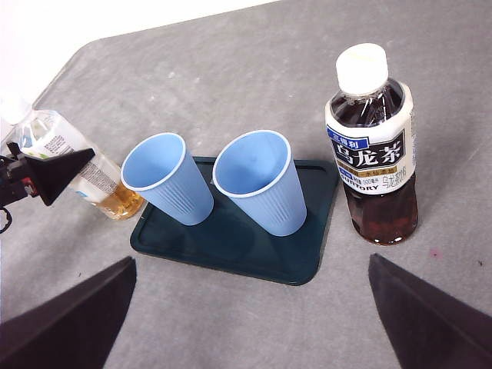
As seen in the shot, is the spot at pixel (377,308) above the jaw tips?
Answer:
No.
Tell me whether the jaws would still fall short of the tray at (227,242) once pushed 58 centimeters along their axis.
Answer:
No.
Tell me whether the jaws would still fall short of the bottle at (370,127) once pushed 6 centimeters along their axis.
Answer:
Yes.
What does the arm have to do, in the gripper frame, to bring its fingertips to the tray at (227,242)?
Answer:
Left 0.031 meters / down 0.152 meters / forward 0.269 meters.
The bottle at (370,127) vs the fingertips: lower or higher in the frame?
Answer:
Higher.
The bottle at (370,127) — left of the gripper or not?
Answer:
No.
